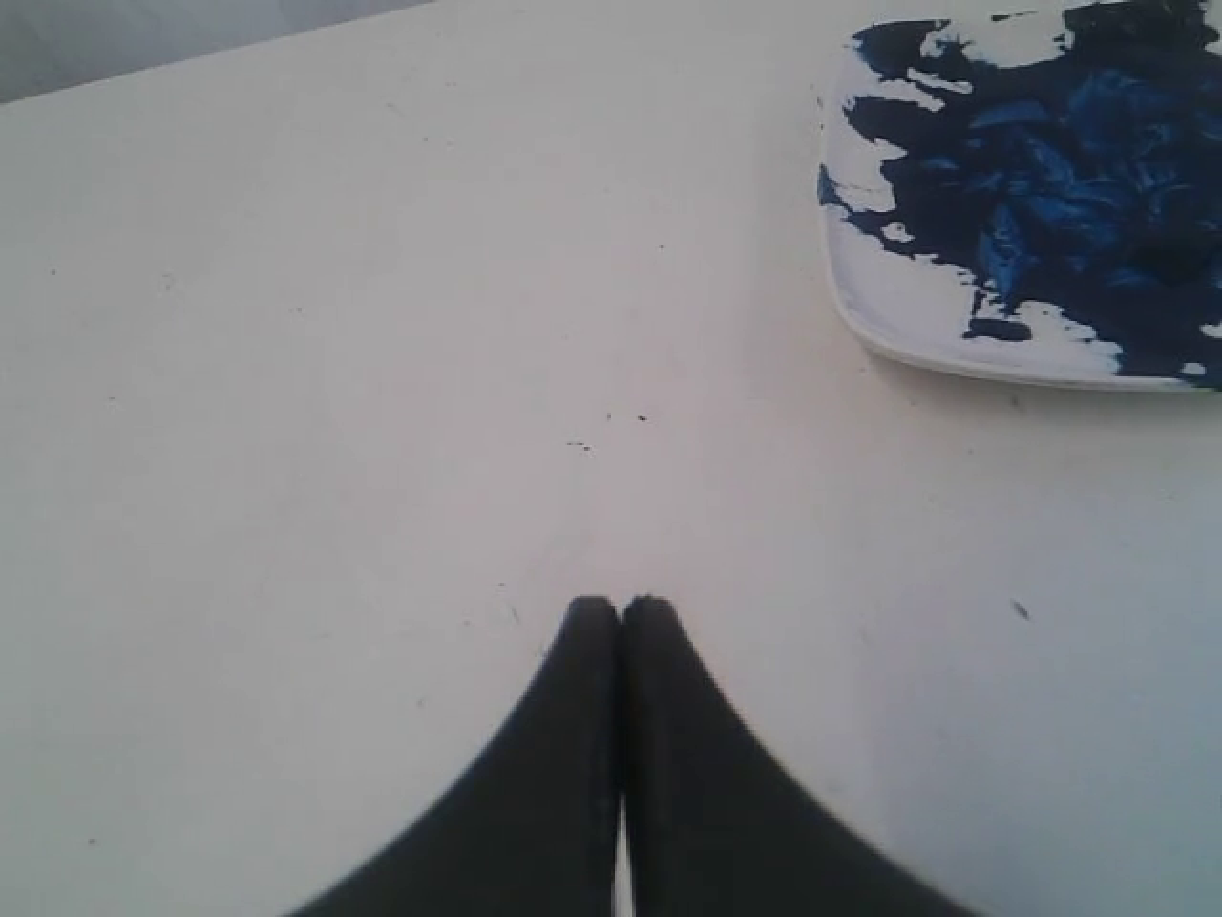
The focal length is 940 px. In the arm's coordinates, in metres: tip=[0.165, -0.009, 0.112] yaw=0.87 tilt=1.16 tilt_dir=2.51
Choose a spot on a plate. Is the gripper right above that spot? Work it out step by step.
Plate: at (1020, 176)
Spot straight below the gripper: below the picture
Gap right in the picture ~ 0.139 m
Gap up in the picture ~ 0.260 m
Picture right, in the arm's axes = (cos(yaw), sin(yaw)) = (cos(0.87), sin(0.87)) = (0.645, 0.764)
Picture up, in the arm's axes = (-sin(yaw), cos(yaw)) = (-0.764, 0.645)
Move = gap right * picture right + gap up * picture up = 0.139 * (0.645, 0.764) + 0.260 * (-0.764, 0.645) = (-0.109, 0.274) m
Goal = tip + move = (0.165, -0.009) + (-0.109, 0.274) = (0.056, 0.265) m
Distance to move = sqrt((-0.109)**2 + 0.274**2) = 0.295 m
Lined up (within 0.02 m)? 0.295 >= 0.02, so no
